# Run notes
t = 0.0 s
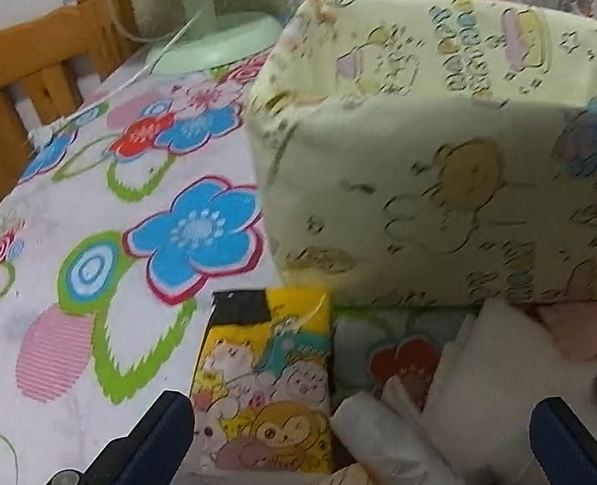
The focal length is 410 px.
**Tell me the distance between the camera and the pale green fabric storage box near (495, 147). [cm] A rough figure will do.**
10 centimetres

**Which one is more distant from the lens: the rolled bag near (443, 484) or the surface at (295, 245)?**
The surface at (295, 245)

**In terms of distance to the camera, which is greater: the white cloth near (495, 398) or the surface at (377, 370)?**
The surface at (377, 370)

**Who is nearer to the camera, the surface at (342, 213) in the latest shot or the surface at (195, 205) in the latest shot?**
The surface at (342, 213) in the latest shot

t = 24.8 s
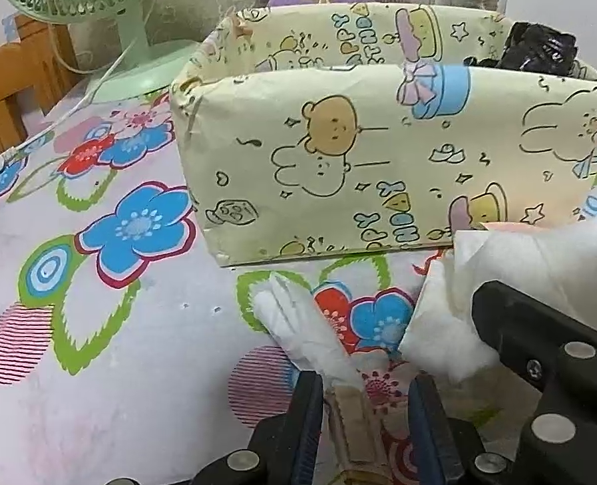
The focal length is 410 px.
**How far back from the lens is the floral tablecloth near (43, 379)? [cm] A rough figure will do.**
17 centimetres

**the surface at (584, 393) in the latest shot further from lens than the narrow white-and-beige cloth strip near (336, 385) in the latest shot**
No

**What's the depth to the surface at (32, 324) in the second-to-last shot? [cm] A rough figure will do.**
20 centimetres

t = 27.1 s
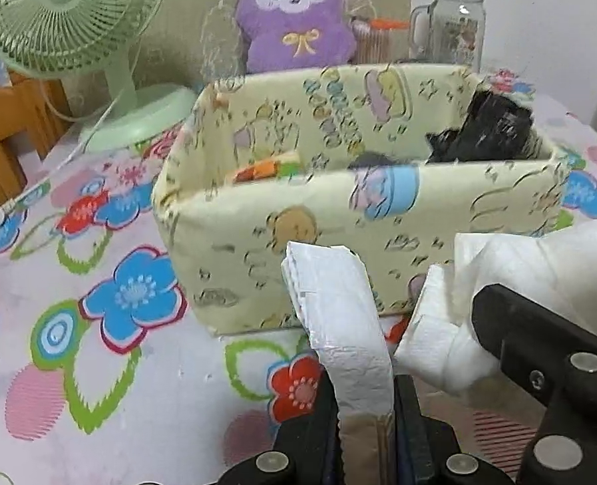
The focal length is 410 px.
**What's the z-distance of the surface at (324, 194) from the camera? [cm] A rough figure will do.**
16 centimetres

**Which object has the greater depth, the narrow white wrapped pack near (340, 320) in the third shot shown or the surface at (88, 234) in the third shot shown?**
The surface at (88, 234) in the third shot shown

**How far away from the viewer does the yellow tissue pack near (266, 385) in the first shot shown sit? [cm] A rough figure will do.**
13 centimetres

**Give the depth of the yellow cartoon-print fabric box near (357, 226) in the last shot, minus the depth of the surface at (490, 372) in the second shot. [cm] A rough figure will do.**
5 centimetres

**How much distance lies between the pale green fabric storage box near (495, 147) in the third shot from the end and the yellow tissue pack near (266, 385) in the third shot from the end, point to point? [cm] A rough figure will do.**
10 centimetres

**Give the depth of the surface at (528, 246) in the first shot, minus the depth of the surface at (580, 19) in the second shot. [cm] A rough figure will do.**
-41 centimetres

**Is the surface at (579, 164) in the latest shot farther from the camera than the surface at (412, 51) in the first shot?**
Yes

